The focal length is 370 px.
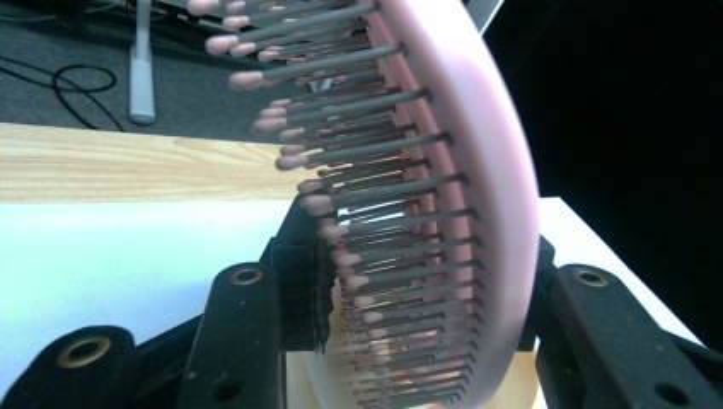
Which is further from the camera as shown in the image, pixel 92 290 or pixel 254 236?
pixel 254 236

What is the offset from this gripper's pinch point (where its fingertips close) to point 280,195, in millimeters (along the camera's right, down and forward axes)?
(-79, -16, 205)

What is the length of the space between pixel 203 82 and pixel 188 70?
0.090 meters

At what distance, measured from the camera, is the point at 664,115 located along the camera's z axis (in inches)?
35.26

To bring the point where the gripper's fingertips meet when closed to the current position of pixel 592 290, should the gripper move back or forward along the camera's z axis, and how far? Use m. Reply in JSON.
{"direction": "back", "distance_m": 0.045}

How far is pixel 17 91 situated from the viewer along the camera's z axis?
105.3 cm

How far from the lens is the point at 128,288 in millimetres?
195

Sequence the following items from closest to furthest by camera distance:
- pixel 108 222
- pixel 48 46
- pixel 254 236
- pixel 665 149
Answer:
pixel 108 222 < pixel 254 236 < pixel 665 149 < pixel 48 46

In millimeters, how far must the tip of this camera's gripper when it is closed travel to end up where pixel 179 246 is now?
166

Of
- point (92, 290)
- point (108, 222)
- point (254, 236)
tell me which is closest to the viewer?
point (92, 290)

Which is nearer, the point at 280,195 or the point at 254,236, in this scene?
the point at 254,236

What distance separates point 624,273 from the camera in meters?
0.433

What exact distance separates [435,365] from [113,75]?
5.068ft

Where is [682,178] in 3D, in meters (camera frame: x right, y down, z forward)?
(0.751, -0.063, 0.858)

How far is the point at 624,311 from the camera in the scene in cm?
6.4

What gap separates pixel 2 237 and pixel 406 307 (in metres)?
0.222

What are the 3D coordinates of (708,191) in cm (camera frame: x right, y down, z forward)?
(77.7, -3.0, 82.3)

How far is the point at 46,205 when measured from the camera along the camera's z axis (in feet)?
0.687

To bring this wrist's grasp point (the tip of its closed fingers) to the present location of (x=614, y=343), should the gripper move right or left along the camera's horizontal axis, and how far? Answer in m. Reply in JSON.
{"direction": "right", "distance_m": 0.029}

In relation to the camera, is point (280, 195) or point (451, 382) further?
point (280, 195)

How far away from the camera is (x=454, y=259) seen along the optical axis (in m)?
0.070

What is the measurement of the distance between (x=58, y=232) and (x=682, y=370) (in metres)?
0.259

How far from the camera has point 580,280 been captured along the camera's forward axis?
0.235ft

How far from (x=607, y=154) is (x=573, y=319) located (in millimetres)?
1112

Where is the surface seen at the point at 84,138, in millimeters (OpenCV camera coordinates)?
(-210, -50, 278)

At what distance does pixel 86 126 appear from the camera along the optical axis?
1.062 metres

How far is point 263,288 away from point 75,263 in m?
0.182
